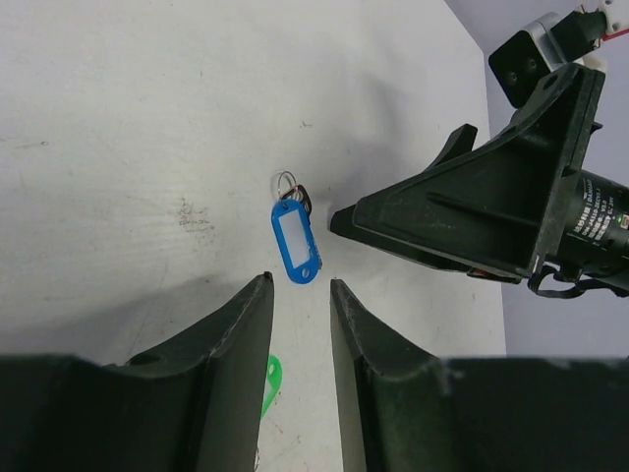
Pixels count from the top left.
i need the depth for the blue tag
(A) 21 cm
(B) 15 cm
(C) 10 cm
(D) 30 cm
A
real length of the blue tag?
(A) 3 cm
(B) 5 cm
B
